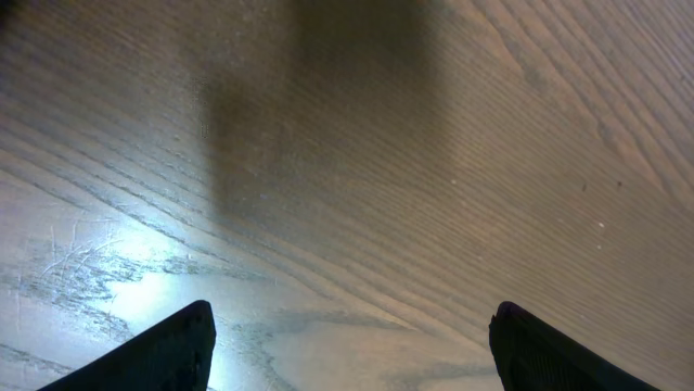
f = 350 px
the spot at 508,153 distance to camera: 24.0 cm
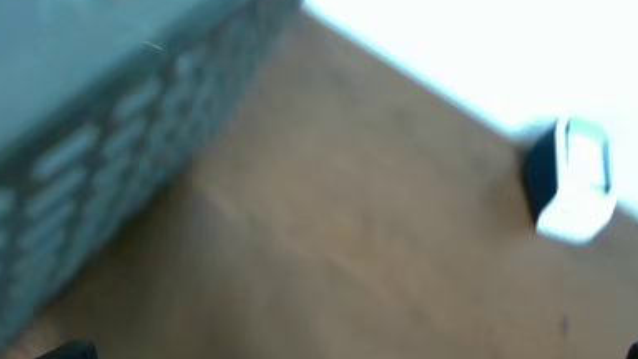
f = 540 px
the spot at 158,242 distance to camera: 40.8 cm
